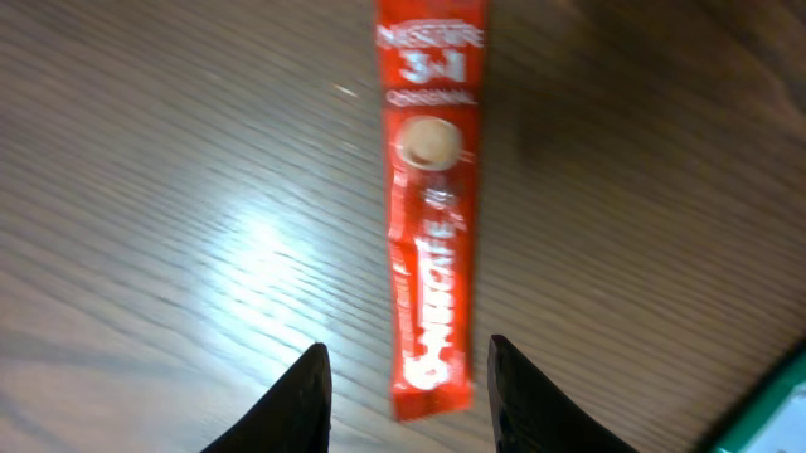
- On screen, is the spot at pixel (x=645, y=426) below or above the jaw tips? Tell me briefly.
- In the photo, the spot at pixel (x=645, y=426) is below the jaw tips.
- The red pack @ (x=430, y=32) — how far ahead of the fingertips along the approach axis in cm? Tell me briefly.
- Approximately 6.7 cm.
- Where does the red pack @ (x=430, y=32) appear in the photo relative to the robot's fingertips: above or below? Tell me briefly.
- In the photo, the red pack @ (x=430, y=32) is above the robot's fingertips.
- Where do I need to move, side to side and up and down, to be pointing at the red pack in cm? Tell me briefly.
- The move is 0.9 cm right and 7.3 cm up.
